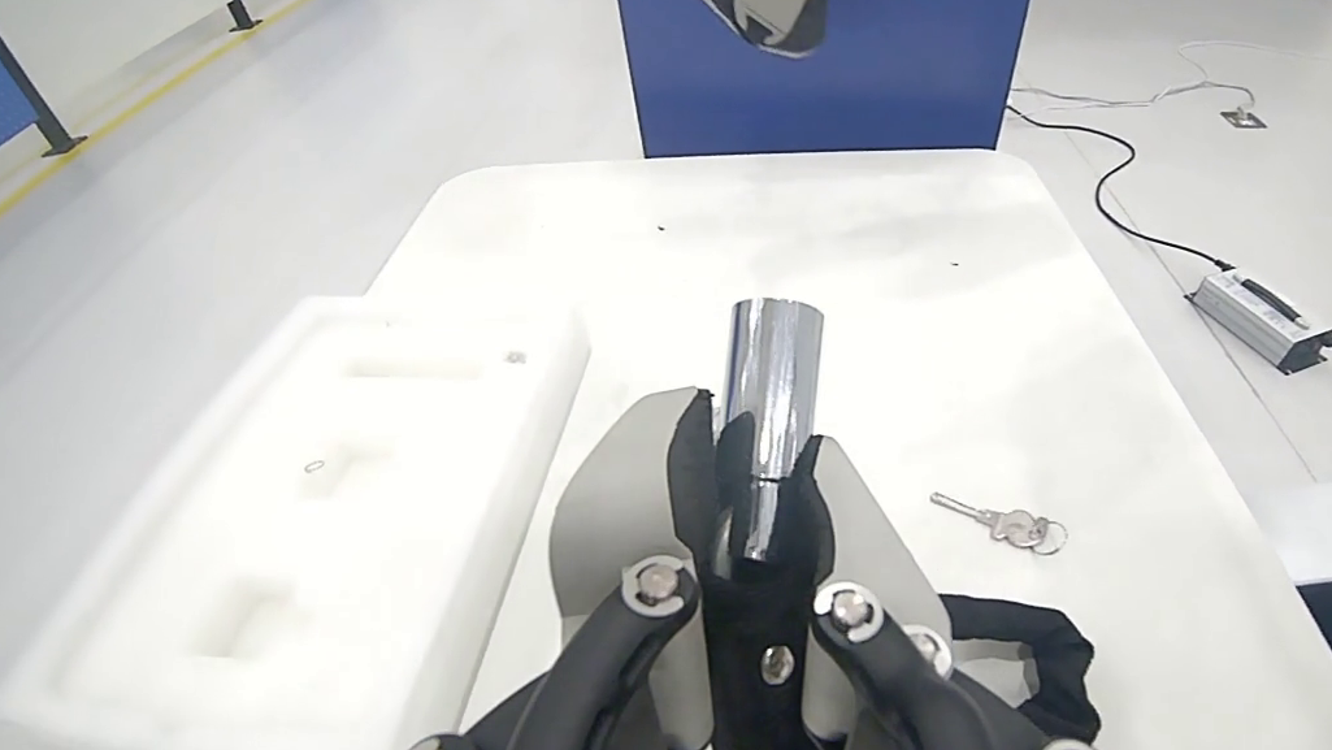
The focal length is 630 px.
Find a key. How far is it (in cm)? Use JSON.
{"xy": [1006, 521], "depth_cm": 33.6}
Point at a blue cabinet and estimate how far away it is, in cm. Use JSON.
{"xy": [910, 43], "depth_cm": 60.2}
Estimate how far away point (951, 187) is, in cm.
57.6
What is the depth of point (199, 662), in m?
0.260
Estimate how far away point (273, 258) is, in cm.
168.9
